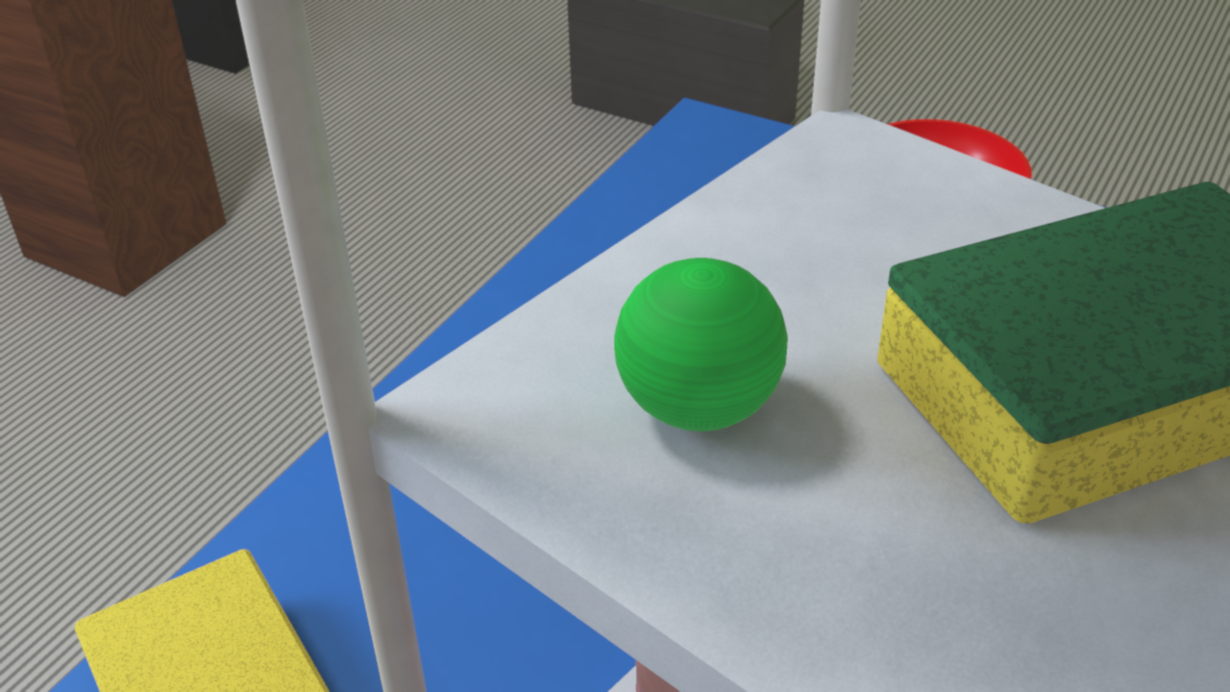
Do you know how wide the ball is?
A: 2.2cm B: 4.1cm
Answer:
B
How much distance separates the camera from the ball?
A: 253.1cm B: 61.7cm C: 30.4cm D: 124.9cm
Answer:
C
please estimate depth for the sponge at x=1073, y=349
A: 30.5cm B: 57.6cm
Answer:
A
